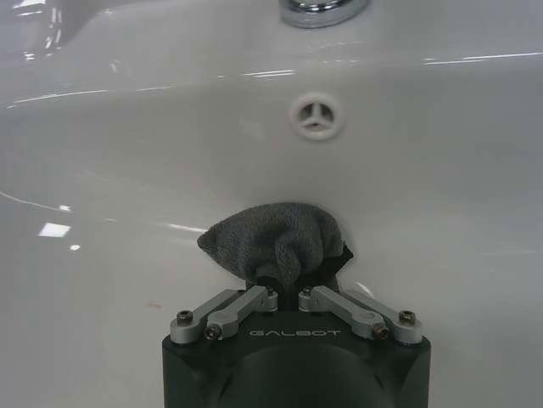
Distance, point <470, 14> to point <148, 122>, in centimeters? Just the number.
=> 17.0
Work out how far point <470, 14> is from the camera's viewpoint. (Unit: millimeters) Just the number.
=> 146
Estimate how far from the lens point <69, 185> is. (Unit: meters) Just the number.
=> 0.221
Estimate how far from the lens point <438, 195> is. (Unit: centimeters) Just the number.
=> 16.1
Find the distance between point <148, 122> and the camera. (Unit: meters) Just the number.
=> 0.188
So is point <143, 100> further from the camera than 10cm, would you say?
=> Yes
